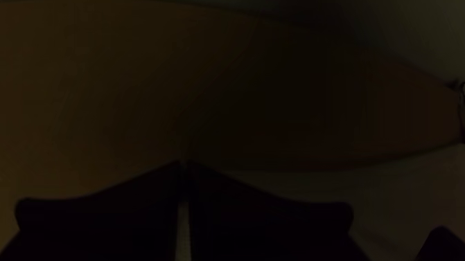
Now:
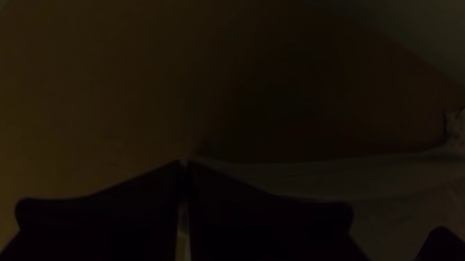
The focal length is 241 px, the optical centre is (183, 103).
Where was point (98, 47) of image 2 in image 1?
[29, 137]
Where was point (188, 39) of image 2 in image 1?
[157, 122]
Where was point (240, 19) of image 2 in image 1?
[241, 73]
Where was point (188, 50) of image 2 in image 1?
[157, 142]
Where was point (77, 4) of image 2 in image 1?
[8, 60]
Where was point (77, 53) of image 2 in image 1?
[6, 145]
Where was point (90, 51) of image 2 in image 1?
[20, 143]
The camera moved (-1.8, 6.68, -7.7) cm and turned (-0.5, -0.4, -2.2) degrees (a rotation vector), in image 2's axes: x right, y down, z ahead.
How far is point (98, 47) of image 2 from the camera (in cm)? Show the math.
Match in image 1: (29, 137)
Lens distortion: too large to triangulate
Estimated depth: about 20.3 cm
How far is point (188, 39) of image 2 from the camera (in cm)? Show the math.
Match in image 1: (157, 122)
Lens distortion: small
Without the rotation = (157, 122) rotated by (0.5, 0.4, 2.2) degrees = (158, 119)
Parallax in y = 119 - 39 = 80 px
Pixels from centre = 119 - 103 = 16 px
Depth = (focal length * move down - pixels from centre * move ahead) / parallax = (241 * 6.68 - 16 * (-7.7)) / 80 = (1609.88 - (-123.2)) / 80 = 1733.08 / 80 = 21.7 cm
